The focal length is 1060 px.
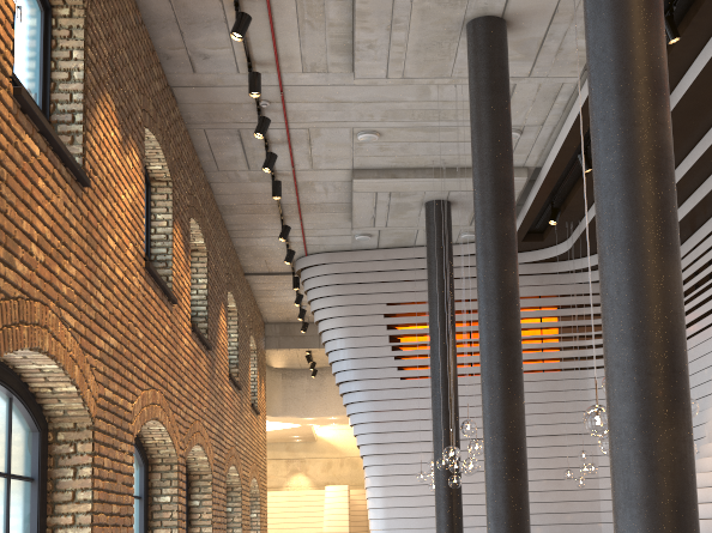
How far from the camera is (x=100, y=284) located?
7.89 metres

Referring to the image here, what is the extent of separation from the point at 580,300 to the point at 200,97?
814 cm

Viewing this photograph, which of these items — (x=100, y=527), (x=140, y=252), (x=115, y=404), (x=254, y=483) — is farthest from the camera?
(x=254, y=483)

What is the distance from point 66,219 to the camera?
7.06 metres

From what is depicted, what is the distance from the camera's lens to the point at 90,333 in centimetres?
752

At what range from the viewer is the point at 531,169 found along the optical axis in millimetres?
14273

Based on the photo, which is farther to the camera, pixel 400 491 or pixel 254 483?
pixel 254 483

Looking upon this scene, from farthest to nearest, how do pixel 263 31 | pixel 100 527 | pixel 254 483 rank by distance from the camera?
pixel 254 483 > pixel 263 31 > pixel 100 527

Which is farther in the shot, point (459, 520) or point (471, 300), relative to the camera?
point (471, 300)

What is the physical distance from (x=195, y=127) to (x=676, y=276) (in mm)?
8756

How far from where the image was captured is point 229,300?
17.6 m

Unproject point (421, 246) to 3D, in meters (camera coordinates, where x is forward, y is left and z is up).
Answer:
(17.88, -1.10, 0.33)

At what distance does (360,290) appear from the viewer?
58.9 feet

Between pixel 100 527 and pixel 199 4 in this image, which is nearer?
pixel 100 527

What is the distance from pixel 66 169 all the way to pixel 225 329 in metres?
9.10

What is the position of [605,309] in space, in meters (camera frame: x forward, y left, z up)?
(4.80, -1.14, -0.20)

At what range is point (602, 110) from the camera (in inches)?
196

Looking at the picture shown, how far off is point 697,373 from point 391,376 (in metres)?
5.40

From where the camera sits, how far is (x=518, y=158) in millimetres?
13865

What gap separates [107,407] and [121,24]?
3.27 meters

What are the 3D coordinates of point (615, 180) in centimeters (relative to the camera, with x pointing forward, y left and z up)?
(485, -119, 39)

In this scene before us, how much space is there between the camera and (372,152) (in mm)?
13565

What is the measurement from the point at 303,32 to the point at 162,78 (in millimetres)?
1664
